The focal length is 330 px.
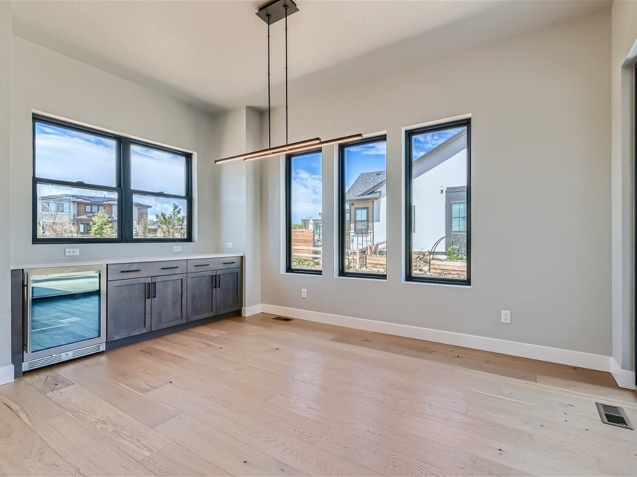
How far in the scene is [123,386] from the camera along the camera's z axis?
2.60m

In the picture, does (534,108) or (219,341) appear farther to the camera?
(219,341)

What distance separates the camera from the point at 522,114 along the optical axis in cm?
311

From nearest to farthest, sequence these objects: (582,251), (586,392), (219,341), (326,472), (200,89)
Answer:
1. (326,472)
2. (586,392)
3. (582,251)
4. (219,341)
5. (200,89)

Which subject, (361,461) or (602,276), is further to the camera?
(602,276)

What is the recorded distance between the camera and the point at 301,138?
4.66 m

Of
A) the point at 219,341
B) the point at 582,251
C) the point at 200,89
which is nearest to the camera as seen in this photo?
the point at 582,251

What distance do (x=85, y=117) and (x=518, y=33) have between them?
4684mm

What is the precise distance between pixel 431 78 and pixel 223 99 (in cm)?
284

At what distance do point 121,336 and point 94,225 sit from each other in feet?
4.57

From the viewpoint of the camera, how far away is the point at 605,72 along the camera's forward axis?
8.99 ft

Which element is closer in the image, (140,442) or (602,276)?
(140,442)

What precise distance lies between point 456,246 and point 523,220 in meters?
0.72

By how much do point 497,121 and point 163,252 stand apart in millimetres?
4415

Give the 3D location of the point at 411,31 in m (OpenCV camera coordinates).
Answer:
(0.89, -1.98, 3.08)

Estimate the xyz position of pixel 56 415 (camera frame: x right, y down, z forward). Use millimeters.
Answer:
(-1715, 1160, 2179)

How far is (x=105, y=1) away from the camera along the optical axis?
274cm

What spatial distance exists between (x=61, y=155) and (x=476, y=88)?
455 cm

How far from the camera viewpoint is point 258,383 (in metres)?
2.63

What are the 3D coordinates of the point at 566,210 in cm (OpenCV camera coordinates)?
(226, -26, 291)

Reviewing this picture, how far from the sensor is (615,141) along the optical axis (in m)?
2.61

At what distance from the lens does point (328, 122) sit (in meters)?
4.42

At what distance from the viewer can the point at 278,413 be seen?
2175 millimetres
